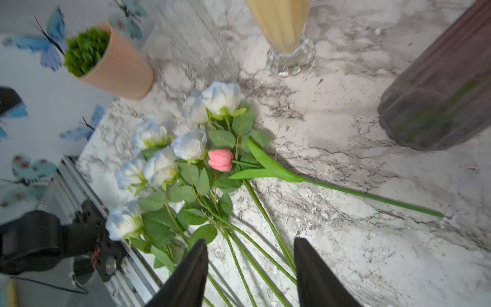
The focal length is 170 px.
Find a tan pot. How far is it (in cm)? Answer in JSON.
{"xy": [119, 71], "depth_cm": 37.2}
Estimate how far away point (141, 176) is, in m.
0.348
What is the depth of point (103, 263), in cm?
35.9
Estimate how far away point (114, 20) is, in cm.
50.1
